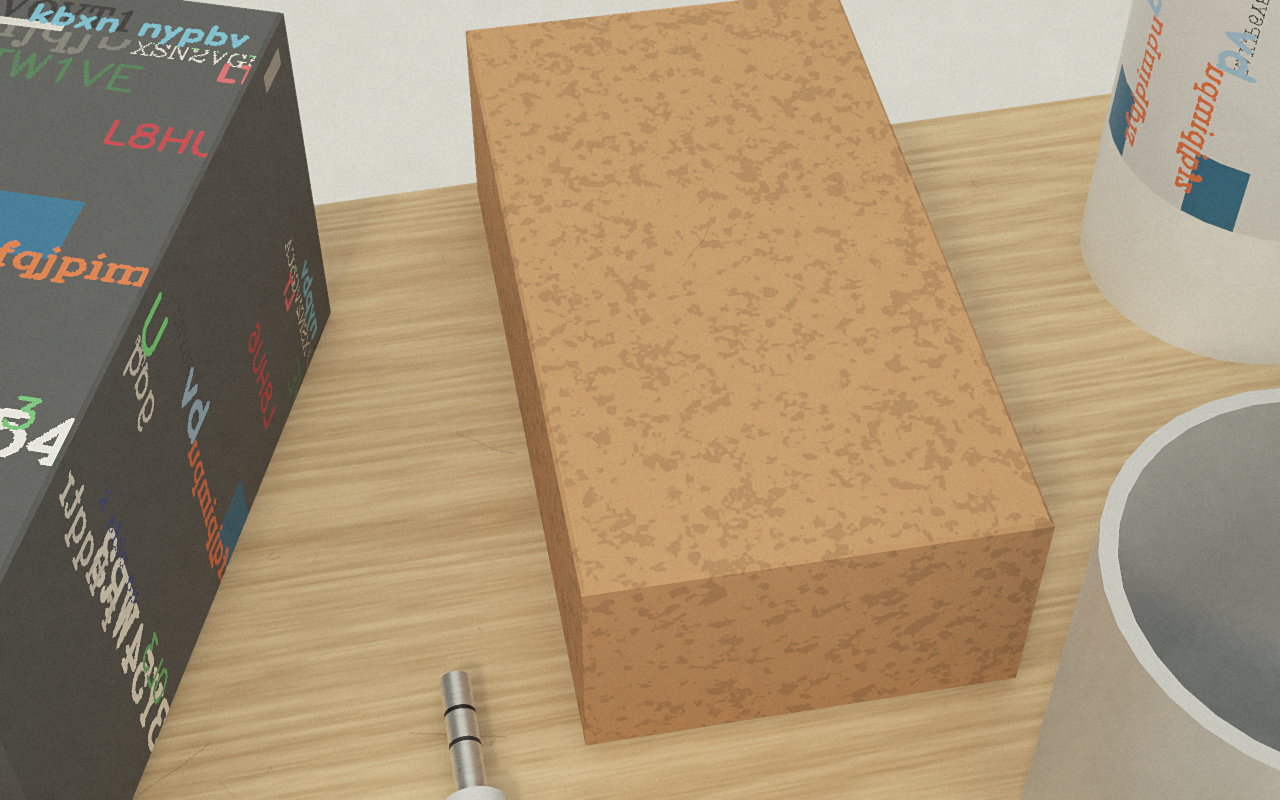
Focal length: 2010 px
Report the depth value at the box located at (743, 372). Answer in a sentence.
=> In this image, the depth of the box located at (743, 372) is roughly 40.4cm.
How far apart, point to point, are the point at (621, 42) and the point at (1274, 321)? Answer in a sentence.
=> A string stretched from the point at (621, 42) to the point at (1274, 321) would measure 16.5cm.
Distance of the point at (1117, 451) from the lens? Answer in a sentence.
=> Relative to the camera, the point at (1117, 451) sits at a depth of 45.9cm.
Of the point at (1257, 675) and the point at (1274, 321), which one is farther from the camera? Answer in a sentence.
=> Between the point at (1274, 321) and the point at (1257, 675), the greater distance from the camera belongs to the point at (1274, 321).
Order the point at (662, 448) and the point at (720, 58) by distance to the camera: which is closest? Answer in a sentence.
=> Of the point at (720, 58) and the point at (662, 448), the one nearer the lens is the point at (662, 448).
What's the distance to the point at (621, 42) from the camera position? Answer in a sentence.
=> The z-distance from the camera to the point at (621, 42) is 47.3cm.
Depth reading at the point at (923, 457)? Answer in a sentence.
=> Seen from the camera, the point at (923, 457) lies at a depth of 38.9cm.
